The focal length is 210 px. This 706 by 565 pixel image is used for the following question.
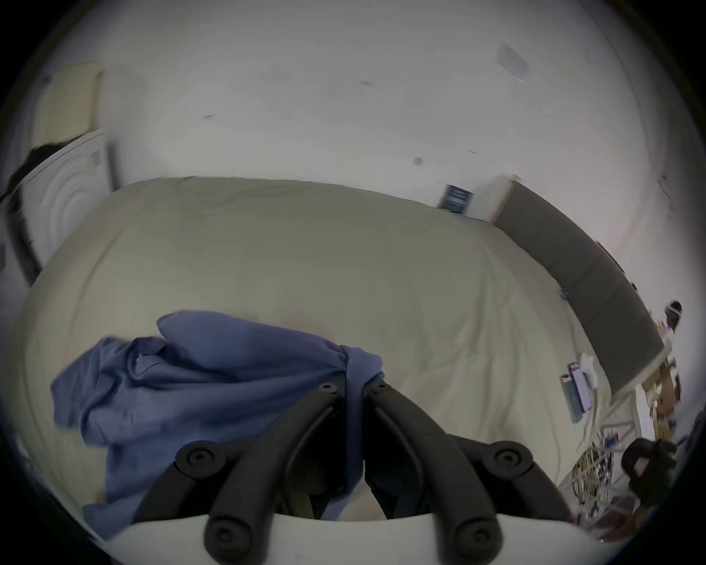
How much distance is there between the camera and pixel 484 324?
1.338 ft

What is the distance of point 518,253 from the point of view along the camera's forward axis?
74.6 cm

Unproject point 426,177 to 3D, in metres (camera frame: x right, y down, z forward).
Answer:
(0.366, -0.525, 0.916)

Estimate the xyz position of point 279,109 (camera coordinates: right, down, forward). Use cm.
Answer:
(-29.1, -68.6, 60.3)

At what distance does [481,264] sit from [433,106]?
755 mm

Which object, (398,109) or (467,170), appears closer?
(398,109)

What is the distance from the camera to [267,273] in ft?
1.212

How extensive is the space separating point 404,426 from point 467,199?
1245 millimetres

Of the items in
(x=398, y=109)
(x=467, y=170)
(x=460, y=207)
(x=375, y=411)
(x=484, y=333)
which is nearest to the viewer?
(x=375, y=411)

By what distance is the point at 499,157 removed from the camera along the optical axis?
83.2 centimetres

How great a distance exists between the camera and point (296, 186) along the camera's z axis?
2.523 feet

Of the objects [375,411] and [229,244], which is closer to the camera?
[375,411]

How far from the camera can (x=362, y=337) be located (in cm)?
32.0

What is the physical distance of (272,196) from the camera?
2.108 ft

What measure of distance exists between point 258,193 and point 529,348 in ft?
3.108

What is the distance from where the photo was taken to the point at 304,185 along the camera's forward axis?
2.590ft

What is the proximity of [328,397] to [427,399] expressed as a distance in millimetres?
248

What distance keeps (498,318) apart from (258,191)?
2.791 feet

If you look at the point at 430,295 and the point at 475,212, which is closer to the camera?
the point at 430,295

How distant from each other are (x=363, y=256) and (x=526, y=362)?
1.533ft

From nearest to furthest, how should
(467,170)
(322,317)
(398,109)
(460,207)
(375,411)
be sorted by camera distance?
1. (375,411)
2. (322,317)
3. (398,109)
4. (467,170)
5. (460,207)

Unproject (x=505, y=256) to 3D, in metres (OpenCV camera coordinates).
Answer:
(0.623, -0.110, 0.706)

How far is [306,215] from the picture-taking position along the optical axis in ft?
1.907
